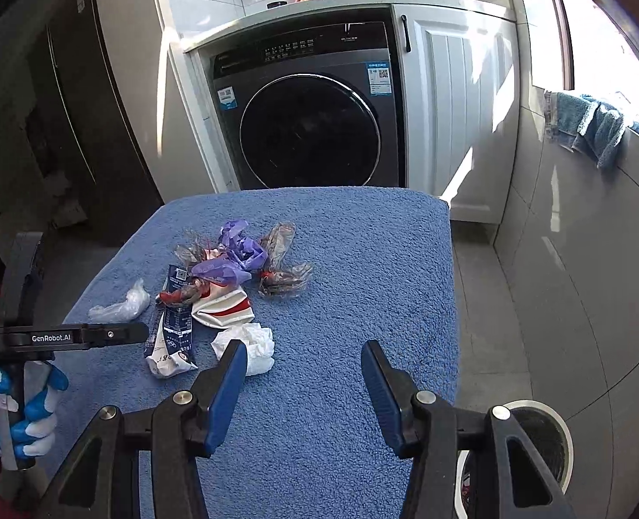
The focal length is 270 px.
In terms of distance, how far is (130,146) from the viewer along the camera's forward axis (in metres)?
0.919

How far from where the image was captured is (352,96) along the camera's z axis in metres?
0.687

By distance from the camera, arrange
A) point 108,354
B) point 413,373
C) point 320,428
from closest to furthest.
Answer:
point 320,428
point 413,373
point 108,354

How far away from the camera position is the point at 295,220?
0.393 metres

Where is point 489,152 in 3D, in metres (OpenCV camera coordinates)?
(0.582, -0.373, 0.730)

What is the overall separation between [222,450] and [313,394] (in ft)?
0.303

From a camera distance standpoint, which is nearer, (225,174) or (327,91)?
(327,91)

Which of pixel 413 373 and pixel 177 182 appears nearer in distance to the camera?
pixel 413 373

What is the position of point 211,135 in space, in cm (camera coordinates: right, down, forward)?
(-40.1, -48.2, 88.5)

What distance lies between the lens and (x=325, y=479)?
14.5 centimetres

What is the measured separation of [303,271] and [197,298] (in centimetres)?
11.9

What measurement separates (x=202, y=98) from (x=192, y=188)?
0.375 metres

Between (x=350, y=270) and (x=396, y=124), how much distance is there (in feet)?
2.151

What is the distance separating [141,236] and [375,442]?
54.8 cm

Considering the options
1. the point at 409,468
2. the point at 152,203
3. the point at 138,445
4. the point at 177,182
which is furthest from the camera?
the point at 152,203

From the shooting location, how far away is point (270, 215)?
16.50 inches

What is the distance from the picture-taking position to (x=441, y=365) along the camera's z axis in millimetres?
200

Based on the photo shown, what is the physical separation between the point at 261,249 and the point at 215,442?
0.246m

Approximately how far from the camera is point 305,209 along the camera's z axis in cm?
42.1

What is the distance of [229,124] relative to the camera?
33.29 inches

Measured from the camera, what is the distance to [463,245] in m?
1.006

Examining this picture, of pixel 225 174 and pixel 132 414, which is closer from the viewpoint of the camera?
pixel 132 414

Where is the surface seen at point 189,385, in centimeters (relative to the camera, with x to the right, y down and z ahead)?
(-12.5, 12.1, 21.7)
